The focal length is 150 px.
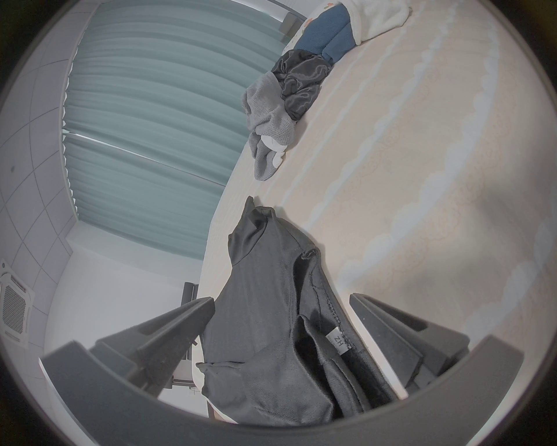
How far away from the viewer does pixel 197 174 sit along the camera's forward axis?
4.388ft

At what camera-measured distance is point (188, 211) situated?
164.4 cm

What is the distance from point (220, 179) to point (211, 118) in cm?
59.7

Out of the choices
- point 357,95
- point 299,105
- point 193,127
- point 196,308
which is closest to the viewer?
point 196,308

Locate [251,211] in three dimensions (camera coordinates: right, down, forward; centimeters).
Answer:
(-4.4, -1.9, 24.8)

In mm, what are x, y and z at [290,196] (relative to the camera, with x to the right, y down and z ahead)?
(18, -41, 225)

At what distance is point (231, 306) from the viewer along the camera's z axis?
0.949ft

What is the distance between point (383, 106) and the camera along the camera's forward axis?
0.358 feet

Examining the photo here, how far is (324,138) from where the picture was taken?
189 millimetres

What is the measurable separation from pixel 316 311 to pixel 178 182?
1698 mm

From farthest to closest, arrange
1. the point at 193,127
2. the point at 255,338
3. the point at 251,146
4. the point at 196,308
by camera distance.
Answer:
the point at 193,127 → the point at 251,146 → the point at 255,338 → the point at 196,308

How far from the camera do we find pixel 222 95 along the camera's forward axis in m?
0.895

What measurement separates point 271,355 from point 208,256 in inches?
34.79

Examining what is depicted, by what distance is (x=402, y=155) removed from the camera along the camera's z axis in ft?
0.298

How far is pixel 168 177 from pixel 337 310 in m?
1.729

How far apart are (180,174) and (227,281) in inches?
55.48

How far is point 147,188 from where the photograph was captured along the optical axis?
1298mm

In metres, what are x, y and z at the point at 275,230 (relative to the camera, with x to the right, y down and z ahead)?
(-0.004, 0.010, 0.211)

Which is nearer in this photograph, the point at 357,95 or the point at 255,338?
the point at 357,95

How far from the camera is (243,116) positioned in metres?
1.046

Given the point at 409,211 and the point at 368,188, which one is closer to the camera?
the point at 409,211

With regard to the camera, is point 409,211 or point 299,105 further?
point 299,105

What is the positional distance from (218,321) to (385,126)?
503 mm
